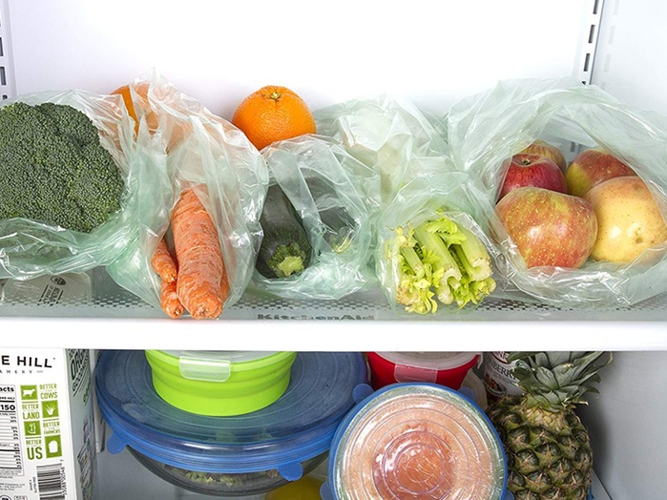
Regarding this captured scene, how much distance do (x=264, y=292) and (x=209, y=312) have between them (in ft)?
0.36

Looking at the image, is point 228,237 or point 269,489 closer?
point 228,237

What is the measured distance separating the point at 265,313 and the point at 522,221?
28 cm

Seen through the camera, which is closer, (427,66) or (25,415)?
(25,415)

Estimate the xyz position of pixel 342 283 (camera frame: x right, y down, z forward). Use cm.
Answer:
(1, 4, 74)

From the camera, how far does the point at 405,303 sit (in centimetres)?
73

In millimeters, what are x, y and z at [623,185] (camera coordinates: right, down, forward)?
(313, -70, 787)

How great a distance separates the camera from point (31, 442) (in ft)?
2.58

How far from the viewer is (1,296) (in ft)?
2.32

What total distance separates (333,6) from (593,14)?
361mm

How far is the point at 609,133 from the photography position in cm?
82

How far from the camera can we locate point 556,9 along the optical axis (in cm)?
100

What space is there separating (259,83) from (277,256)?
38 centimetres

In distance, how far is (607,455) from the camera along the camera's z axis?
1.03 metres

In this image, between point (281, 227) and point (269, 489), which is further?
point (269, 489)

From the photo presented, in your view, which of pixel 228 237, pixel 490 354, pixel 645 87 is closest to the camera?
pixel 228 237

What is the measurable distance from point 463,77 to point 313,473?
2.00 ft

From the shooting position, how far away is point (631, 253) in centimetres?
77

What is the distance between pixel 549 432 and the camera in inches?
37.2

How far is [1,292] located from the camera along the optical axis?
0.71m

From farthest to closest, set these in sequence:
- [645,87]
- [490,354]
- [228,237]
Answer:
[490,354] → [645,87] → [228,237]

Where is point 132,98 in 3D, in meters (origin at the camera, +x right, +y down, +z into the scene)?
(-0.24, -0.18, 0.84)

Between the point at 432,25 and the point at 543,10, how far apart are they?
0.15 m
